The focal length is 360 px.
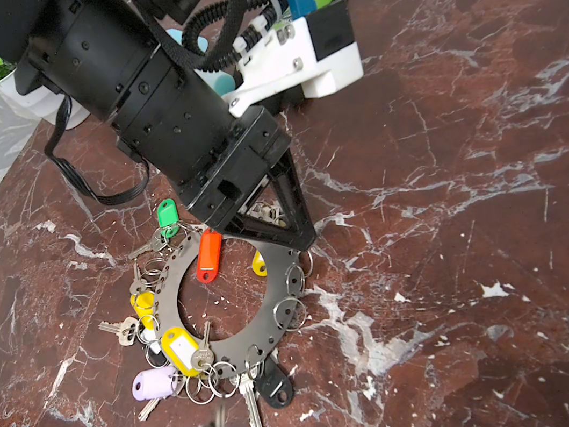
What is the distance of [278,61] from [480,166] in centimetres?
15.6

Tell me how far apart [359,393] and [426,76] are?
0.243m

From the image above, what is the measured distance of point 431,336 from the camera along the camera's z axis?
23.9 centimetres

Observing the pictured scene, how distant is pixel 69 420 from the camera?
290 millimetres

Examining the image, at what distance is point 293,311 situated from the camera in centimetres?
26.9

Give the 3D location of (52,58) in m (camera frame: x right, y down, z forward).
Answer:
(-0.112, -0.070, 0.162)

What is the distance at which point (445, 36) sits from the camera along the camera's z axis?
0.351 meters

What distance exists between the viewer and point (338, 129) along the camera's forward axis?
343 mm

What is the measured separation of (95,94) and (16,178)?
50.9 cm

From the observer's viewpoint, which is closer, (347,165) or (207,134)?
(207,134)

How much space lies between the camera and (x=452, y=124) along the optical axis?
0.307 meters

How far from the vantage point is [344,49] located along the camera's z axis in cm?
23.2

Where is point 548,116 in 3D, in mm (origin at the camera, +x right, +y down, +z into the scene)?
(169, -58, 285)

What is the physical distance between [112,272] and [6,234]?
0.846 feet

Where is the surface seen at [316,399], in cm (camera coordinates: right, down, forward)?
(1.9, 11.5, 24.0)

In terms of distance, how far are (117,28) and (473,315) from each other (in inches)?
9.75

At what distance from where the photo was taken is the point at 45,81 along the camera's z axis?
0.571ft

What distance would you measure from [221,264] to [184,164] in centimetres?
13.2

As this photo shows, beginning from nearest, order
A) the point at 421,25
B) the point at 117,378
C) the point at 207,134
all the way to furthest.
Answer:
the point at 207,134 < the point at 117,378 < the point at 421,25

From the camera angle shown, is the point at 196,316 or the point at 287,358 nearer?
the point at 287,358

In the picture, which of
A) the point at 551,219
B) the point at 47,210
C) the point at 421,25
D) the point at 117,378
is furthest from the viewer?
the point at 47,210

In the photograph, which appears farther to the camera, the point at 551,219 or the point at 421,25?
the point at 421,25

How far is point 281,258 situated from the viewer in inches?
11.39
